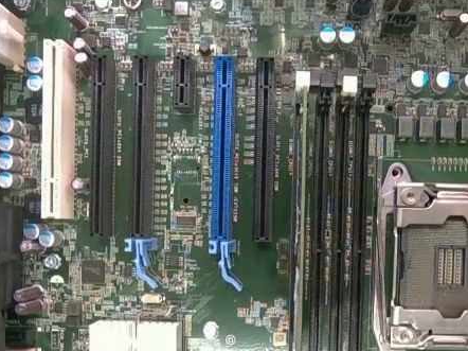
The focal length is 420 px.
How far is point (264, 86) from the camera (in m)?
0.20
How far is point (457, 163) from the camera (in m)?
0.21
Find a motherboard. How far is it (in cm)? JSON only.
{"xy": [361, 173], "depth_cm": 21.1}
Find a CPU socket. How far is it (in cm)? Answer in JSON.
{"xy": [452, 290], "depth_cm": 21.0}
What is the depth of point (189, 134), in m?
0.21
